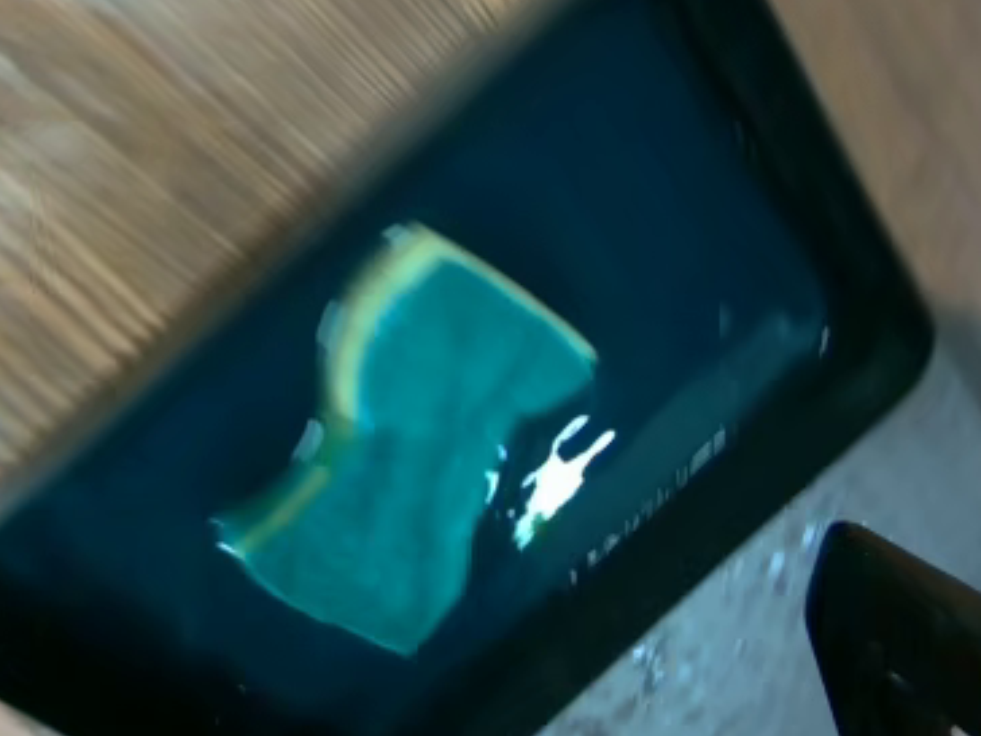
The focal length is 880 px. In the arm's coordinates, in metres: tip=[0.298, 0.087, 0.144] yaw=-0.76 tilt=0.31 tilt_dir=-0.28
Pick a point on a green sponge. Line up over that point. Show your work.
Green sponge: pixel (456, 359)
Where the gripper would land: (214, 212)
Offset right in the picture: about 0.061 m
Offset up in the picture: about -0.038 m
Picture right, in the arm's axes = (cos(yaw), sin(yaw)) = (cos(-0.76), sin(-0.76)) = (0.725, -0.689)
Picture up, in the arm's axes = (-sin(yaw), cos(yaw)) = (0.689, 0.725)
Move = offset right * picture right + offset up * picture up = 0.061 * (0.725, -0.689) + (-0.038) * (0.689, 0.725) = (0.018, -0.070) m
New position = tip + move = (0.298, 0.087) + (0.018, -0.070) = (0.316, 0.017) m
Distance to move = sqrt(0.018^2 + (-0.070)^2) = 0.072 m
Lined up to begin with (within 0.02 m)? 0.072 >= 0.02, so no
